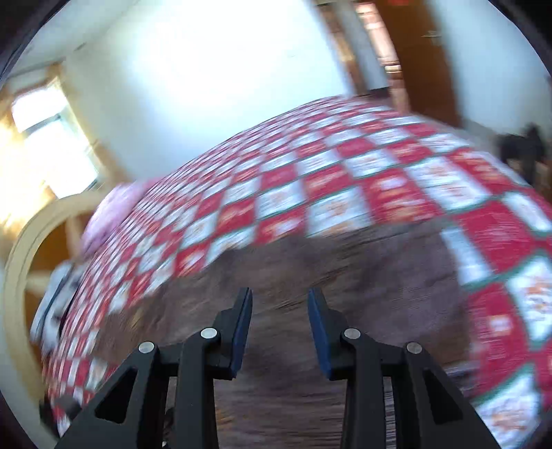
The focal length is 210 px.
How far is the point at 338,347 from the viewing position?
6.9 cm

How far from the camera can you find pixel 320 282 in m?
0.221

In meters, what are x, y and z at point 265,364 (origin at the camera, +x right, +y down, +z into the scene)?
(-0.012, 0.126, 0.182)

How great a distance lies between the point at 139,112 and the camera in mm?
1649

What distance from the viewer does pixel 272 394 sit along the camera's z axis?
0.517ft

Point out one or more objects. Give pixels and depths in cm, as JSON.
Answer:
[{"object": "sweater", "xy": [311, 269], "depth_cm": 23.8}]

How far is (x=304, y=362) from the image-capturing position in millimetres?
170

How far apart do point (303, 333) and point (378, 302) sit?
0.079 meters

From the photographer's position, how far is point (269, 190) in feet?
1.440

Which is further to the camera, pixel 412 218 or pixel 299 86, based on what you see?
pixel 299 86

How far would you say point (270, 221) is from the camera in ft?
1.196

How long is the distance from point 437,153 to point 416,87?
2.316 m

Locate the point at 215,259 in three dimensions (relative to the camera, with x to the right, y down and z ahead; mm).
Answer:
(-101, 35, 329)

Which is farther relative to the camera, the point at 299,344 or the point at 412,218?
the point at 412,218

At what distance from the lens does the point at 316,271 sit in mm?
233

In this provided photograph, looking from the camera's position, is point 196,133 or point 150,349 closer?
point 150,349

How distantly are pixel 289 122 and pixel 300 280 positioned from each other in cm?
83.7

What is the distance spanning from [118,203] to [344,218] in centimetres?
142.8
